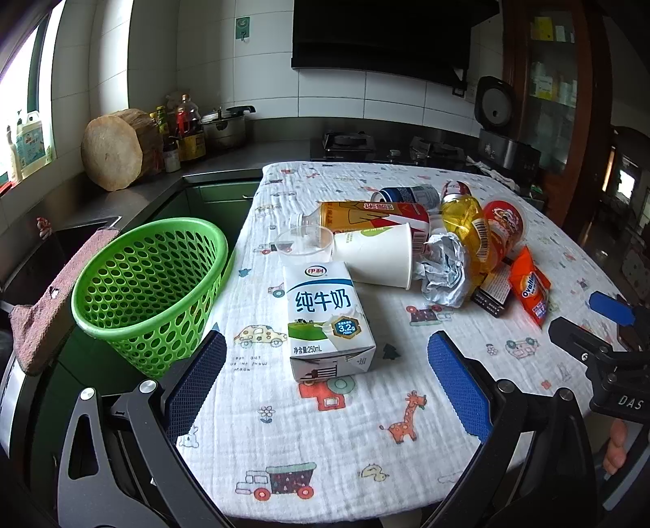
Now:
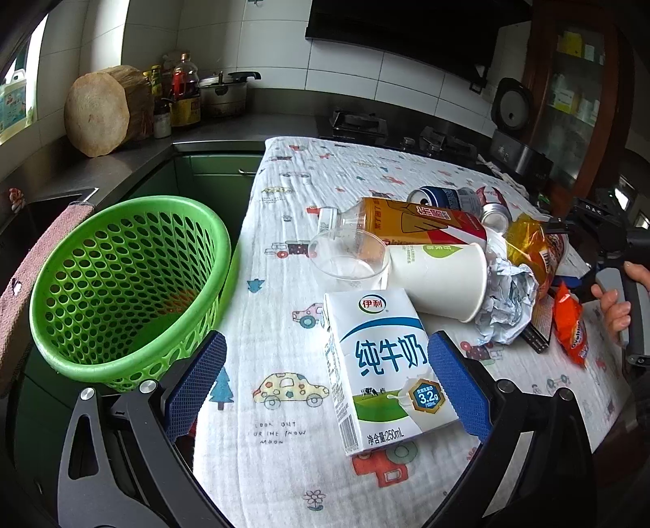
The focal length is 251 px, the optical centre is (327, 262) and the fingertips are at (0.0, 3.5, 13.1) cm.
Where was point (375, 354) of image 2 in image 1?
[310, 300]
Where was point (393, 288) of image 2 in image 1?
[334, 261]
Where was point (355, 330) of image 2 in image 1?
[298, 286]
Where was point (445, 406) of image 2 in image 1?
[360, 336]
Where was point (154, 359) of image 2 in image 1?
[164, 322]
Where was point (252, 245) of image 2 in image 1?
[244, 247]
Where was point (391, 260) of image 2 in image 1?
[335, 243]
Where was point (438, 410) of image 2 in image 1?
[353, 337]
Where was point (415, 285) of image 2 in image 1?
[352, 259]
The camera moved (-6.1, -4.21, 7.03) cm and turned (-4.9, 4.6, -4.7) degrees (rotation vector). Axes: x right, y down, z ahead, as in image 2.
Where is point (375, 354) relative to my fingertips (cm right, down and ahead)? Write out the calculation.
Same point in image 1: (310, 300)
Lens distortion: small
With the camera's turn undone = (310, 300) rotated by (4.9, -4.6, 4.7) degrees = (288, 276)
Parallax in x = 288 - 375 = -87 px
Pixels from centre = 288 - 327 = -39 px
Depth = (focal length · move right - pixels from centre · move ahead) / parallax = (251 · (-6.1) - (-39) · 7.03) / (-87) = (-1531.1 - (-274.17)) / (-87) = -1256.93 / (-87) = 14.4 cm
Right of the camera ≈ 3.0 cm
Down from the camera ≈ 5.7 cm
From the fingertips = (right, down, depth) - fingertips = (3.0, 5.7, 14.4) - (0.0, 3.5, 13.1) = (3.0, 2.2, 1.3) cm
Between the fingers? no
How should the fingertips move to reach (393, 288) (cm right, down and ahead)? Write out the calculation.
Same point in image 1: (334, 261)
Lens distortion: small
With the camera's turn undone = (334, 261) rotated by (4.9, -4.6, 4.7) degrees = (315, 239)
Parallax in x = 315 - 393 = -78 px
Pixels from centre = 315 - 327 = -12 px
Depth = (focal length · move right - pixels from centre · move ahead) / parallax = (251 · (-6.1) - (-12) · 7.03) / (-78) = (-1531.1 - (-84.36)) / (-78) = -1446.74 / (-78) = 18.5 cm
Right of the camera = (x - centre x) · depth / focal length = (393 - 327) · 18.5 / 251 = 4.9 cm
Down from the camera = (y - centre y) · depth / focal length = (288 - 262) · 18.5 / 251 = 1.9 cm
From the fingertips = (right, down, depth) - fingertips = (4.9, 1.9, 18.5) - (0.0, 3.5, 13.1) = (4.9, -1.6, 5.4) cm
Between the fingers? no
